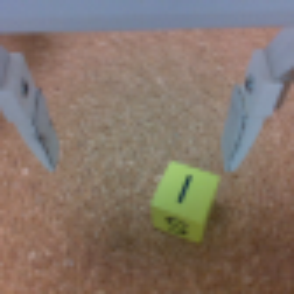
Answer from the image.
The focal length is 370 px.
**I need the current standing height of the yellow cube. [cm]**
3.6 centimetres

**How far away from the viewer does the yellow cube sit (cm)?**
22.4 centimetres

